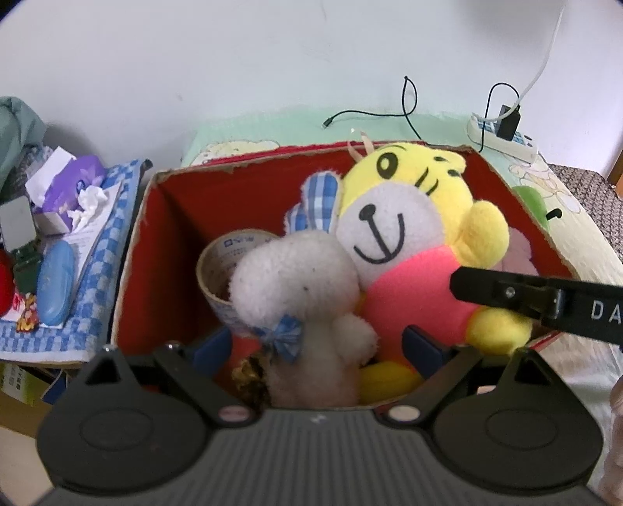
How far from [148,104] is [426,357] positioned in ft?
2.114

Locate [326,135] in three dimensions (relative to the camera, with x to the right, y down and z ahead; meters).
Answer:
(0.012, -0.222, 0.489)

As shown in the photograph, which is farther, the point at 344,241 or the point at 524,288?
the point at 344,241

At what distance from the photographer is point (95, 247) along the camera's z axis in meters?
0.332

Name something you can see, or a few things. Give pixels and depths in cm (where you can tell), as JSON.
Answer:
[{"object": "cluttered side table", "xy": [66, 249]}, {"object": "tape roll", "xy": [226, 265], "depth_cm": 25.7}, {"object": "black bar", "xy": [526, 298], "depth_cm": 10.2}, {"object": "yellow tiger plush", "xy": [409, 234], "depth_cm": 16.3}, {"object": "red-lined cardboard box", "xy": [183, 206], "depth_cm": 22.8}, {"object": "blue bow", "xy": [287, 338], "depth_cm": 14.2}]

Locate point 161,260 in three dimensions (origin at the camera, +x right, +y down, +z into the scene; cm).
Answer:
(-11.8, 0.2, 19.2)

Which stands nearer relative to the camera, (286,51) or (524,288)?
(524,288)

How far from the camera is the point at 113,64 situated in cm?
36.2

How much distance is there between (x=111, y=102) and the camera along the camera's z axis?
0.424 meters

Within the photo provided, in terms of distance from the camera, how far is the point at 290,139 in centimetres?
47.9

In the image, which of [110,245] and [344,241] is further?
[110,245]

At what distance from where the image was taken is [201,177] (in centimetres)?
21.0

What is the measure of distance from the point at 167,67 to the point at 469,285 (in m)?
0.606

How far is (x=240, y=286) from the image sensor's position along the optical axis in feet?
0.507

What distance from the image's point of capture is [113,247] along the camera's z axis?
1.113 feet

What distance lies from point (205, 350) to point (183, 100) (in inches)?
22.38

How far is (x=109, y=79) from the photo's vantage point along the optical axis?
0.383 metres

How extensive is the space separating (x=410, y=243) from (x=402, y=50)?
1.740 ft
